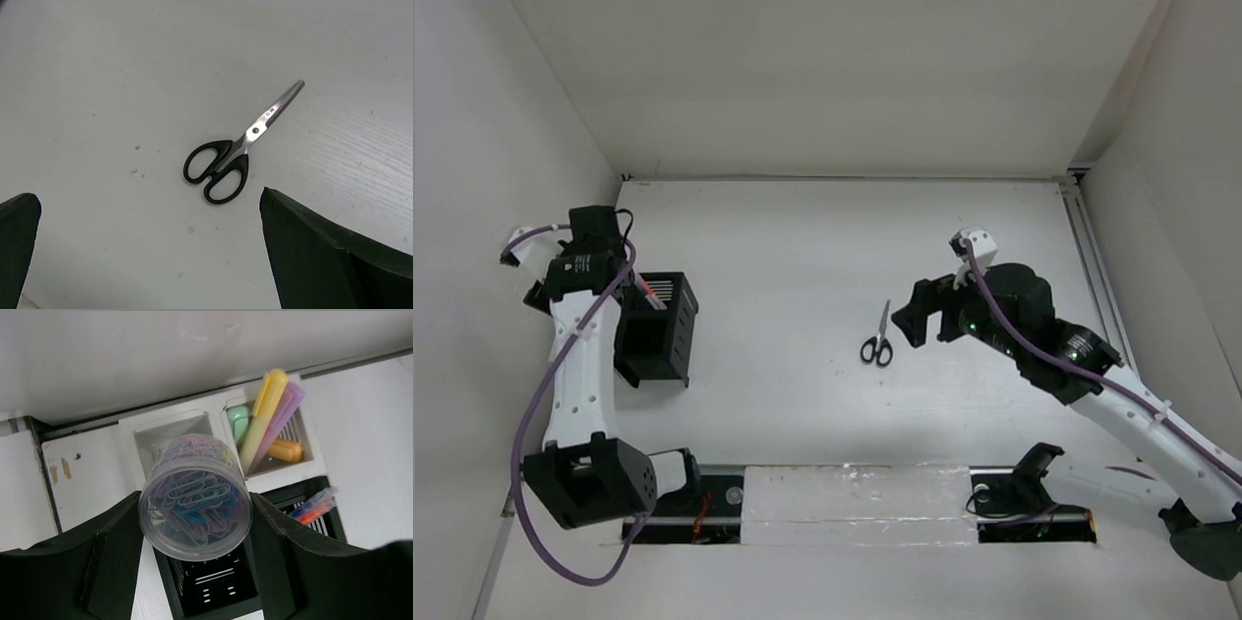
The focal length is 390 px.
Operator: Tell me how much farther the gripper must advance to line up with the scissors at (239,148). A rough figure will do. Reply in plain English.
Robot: Around 18cm forward.
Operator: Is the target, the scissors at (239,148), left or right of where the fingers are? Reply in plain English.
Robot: My answer: right.
